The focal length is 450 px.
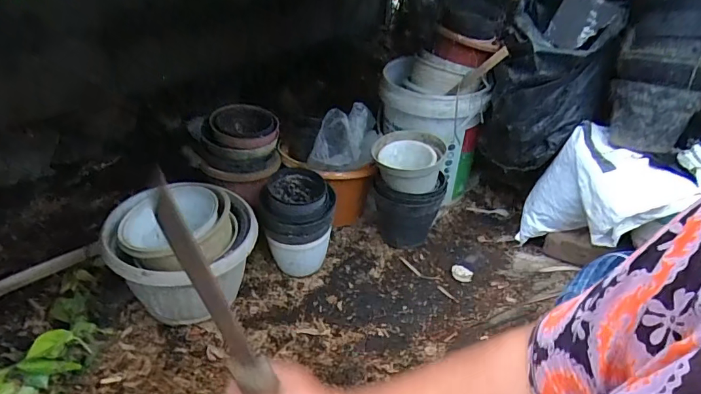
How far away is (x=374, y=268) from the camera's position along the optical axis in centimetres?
112.3

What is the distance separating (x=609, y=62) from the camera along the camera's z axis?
1.025m

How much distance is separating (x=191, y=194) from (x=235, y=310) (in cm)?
27.2

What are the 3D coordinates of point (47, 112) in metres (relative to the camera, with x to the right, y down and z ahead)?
(-0.802, -0.222, 1.230)

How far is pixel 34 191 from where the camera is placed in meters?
1.199

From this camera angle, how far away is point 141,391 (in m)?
0.767

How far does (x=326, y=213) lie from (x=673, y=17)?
0.830 m

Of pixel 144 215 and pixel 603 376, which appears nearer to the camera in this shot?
pixel 603 376

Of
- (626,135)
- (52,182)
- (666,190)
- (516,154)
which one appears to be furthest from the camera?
(52,182)

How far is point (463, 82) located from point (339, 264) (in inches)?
21.64

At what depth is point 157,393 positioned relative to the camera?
0.759m

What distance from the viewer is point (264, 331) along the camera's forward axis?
0.949 meters

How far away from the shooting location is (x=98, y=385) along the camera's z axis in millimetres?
779

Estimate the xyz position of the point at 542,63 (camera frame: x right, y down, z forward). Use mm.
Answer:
(425, -292, 1005)

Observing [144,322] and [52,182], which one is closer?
[144,322]

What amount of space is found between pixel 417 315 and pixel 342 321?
6.67 inches

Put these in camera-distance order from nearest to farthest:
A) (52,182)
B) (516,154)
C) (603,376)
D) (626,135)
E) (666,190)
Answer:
(603,376)
(666,190)
(626,135)
(516,154)
(52,182)

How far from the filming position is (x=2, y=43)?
3.730 ft

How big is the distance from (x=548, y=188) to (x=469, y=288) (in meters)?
0.314

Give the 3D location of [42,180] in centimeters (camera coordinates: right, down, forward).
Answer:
(-81.5, -4.2, 122.0)

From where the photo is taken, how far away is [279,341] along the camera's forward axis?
3.049 feet

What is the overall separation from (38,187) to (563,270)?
4.502 feet
